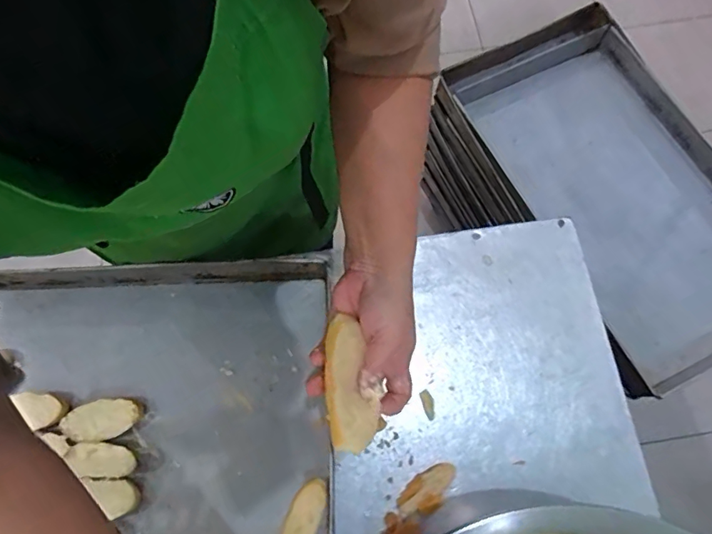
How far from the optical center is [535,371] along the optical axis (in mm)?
574

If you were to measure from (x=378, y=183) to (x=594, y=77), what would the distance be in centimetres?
78.4

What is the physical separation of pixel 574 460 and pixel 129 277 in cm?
58.8

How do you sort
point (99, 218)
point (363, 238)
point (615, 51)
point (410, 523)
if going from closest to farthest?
point (99, 218), point (363, 238), point (410, 523), point (615, 51)

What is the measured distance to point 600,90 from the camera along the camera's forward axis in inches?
36.25

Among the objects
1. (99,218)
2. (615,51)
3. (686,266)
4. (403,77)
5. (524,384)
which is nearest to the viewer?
(99,218)

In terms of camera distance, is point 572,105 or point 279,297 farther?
point 572,105

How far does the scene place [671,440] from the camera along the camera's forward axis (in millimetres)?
1210

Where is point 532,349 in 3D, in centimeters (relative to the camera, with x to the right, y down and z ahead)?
(22.4, 10.5, 58.1)

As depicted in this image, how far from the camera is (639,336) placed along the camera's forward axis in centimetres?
76.9

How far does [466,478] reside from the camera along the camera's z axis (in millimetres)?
540

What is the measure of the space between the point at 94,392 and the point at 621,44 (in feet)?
3.589

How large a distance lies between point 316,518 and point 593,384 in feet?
1.214

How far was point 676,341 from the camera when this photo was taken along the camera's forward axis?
30.58 inches

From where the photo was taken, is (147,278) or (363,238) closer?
(363,238)

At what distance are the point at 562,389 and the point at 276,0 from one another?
0.535m

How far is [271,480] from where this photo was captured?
1.765 feet

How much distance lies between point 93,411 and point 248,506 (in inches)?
8.51

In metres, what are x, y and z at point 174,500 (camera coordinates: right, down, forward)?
(-0.209, 0.269, 0.525)

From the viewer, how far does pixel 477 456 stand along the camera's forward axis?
1.799 feet

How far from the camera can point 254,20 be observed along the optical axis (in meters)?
0.218

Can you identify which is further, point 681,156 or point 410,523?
point 681,156

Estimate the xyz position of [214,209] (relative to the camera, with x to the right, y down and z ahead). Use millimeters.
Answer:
(-94, -38, 305)
